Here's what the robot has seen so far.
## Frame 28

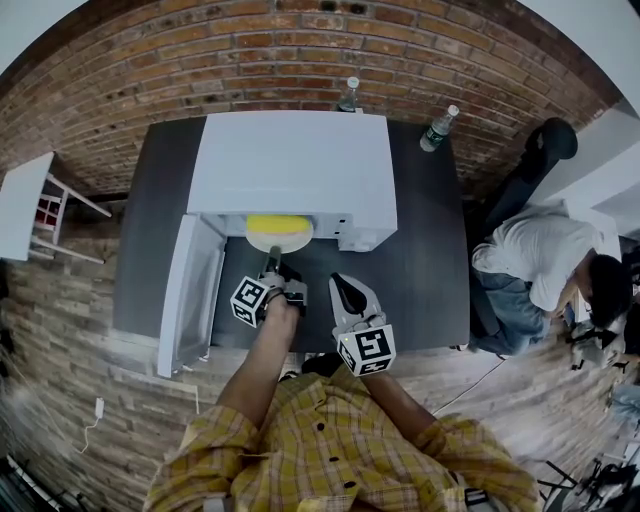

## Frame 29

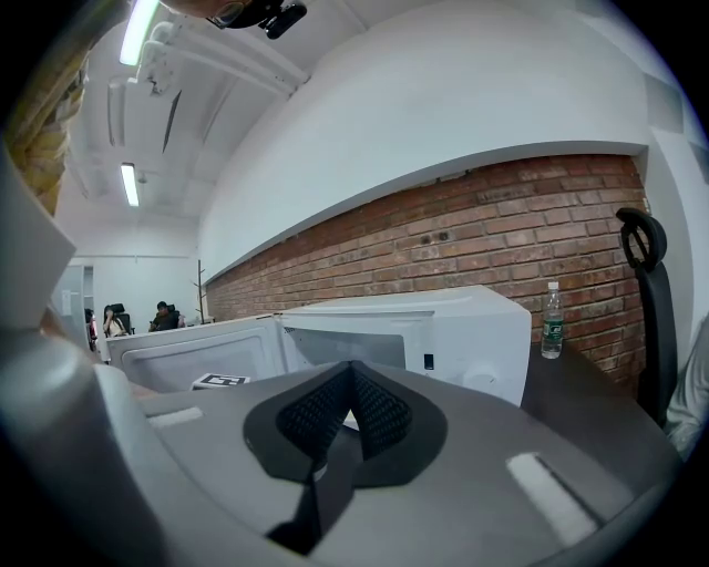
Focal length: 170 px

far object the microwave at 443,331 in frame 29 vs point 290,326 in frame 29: Point 290,326 in frame 29
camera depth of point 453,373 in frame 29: 14.9cm
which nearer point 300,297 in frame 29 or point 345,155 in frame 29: Point 345,155 in frame 29
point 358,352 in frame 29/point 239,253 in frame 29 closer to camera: Point 358,352 in frame 29
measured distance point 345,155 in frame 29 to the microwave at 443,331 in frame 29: 82.4cm
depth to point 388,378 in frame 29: 8.5cm
